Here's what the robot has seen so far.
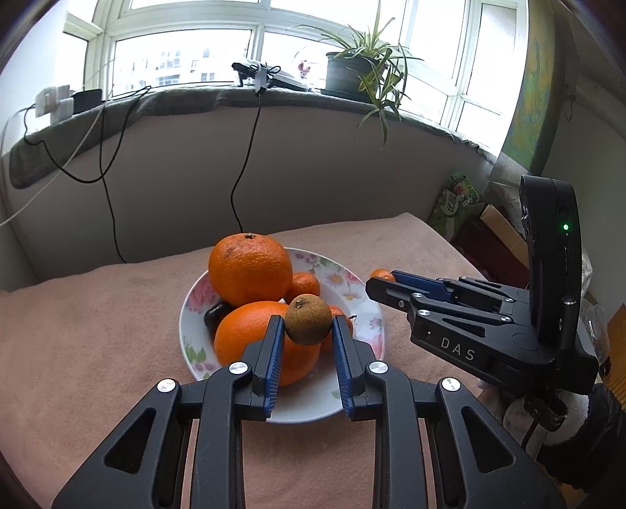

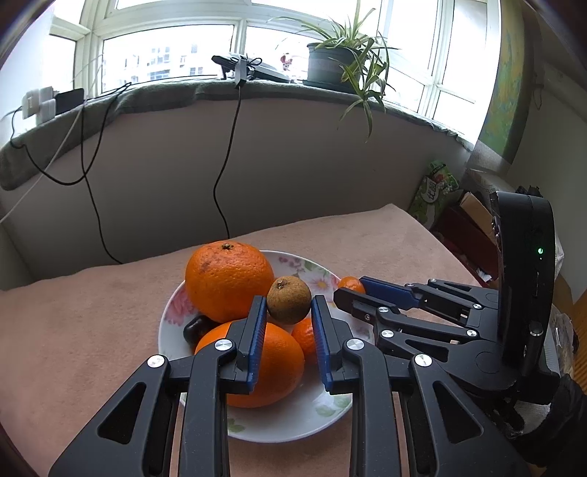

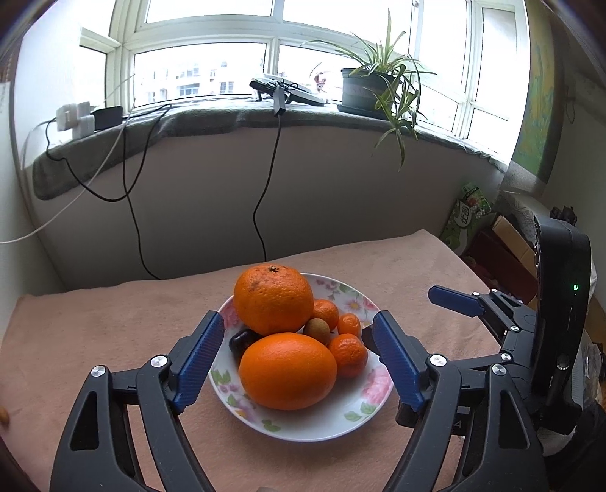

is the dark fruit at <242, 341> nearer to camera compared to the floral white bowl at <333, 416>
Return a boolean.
False
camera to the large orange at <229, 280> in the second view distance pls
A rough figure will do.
0.15m
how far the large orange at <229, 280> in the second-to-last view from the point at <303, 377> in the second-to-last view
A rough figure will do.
0.10m
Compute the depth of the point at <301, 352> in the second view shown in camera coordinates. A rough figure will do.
0.15m
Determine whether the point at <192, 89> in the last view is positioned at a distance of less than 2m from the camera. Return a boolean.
True
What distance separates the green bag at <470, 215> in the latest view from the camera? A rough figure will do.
0.64m
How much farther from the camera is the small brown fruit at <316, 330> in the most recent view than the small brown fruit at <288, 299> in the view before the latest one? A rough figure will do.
0.09m
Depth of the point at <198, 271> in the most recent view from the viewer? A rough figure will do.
0.46m
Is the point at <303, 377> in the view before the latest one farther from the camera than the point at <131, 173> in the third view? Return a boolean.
False
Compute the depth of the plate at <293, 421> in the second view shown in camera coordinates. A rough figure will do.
0.12m
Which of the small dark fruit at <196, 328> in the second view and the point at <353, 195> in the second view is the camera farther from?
The point at <353, 195> in the second view
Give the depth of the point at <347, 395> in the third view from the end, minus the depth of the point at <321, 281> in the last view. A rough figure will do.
-0.20m
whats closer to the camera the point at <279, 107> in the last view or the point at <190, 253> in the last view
The point at <279, 107> in the last view
